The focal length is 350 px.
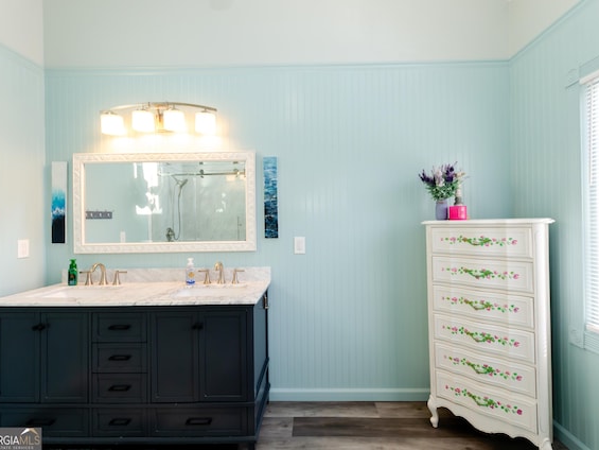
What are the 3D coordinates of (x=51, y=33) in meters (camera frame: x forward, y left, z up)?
(2.77, 1.91, 1.47)

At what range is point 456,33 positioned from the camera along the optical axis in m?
2.60

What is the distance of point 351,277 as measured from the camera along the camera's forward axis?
8.67 feet

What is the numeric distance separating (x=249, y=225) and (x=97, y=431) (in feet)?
5.09

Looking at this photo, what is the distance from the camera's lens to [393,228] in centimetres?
263

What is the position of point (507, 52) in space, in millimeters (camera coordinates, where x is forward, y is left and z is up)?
(2569, -1570, 1301)

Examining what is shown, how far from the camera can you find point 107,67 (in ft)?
8.98

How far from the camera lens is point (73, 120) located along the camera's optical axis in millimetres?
2757

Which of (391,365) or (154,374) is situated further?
(391,365)

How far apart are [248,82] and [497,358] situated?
252 centimetres

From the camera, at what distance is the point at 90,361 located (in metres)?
2.08

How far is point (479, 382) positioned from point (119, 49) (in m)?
3.42

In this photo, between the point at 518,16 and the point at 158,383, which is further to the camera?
the point at 518,16

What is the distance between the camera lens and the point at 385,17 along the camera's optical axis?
8.60ft

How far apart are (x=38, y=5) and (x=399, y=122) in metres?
2.88

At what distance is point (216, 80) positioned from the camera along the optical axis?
2.71m

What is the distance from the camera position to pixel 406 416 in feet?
7.87

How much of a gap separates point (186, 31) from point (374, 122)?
5.26ft

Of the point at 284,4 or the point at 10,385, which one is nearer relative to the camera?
the point at 10,385

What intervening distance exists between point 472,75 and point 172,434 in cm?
317

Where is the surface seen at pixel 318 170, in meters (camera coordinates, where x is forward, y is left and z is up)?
(2.67, -0.15, 0.42)
